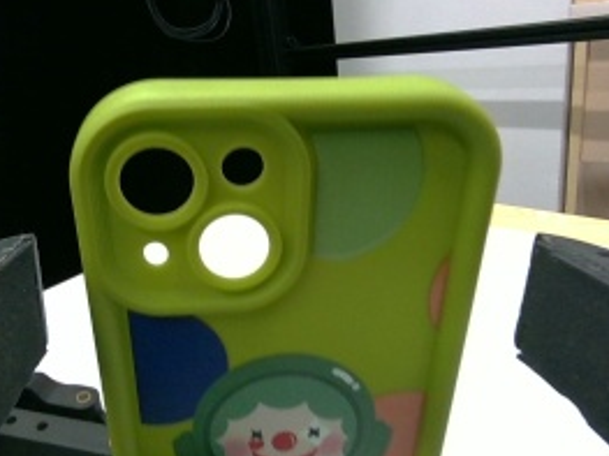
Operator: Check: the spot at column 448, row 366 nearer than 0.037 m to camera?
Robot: No
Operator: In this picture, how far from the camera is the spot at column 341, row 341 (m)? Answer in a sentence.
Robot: The depth is 0.085 m.
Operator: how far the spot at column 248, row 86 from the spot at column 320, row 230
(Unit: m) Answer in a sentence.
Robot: The distance is about 0.025 m.
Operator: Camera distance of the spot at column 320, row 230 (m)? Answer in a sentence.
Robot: I'd say 0.076 m.
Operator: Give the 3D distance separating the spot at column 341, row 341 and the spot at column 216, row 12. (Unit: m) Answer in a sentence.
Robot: The distance is about 1.615 m.
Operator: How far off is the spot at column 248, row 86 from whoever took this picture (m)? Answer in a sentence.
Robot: It's roughly 0.079 m from the lens.
